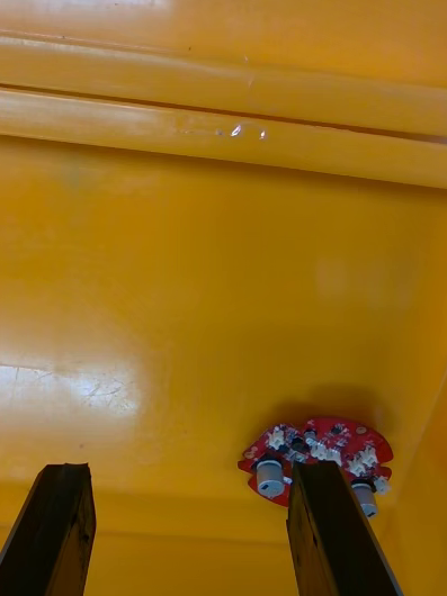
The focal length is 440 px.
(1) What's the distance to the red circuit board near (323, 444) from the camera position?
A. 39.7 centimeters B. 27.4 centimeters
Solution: B
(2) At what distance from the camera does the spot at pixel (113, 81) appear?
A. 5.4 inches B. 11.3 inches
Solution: A
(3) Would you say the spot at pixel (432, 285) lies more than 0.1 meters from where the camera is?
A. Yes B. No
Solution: A
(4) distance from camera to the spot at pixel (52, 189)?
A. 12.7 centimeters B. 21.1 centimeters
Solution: B
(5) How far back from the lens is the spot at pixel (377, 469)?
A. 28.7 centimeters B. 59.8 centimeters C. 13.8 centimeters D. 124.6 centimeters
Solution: A
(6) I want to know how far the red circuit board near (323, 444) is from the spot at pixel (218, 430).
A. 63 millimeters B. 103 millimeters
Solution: A
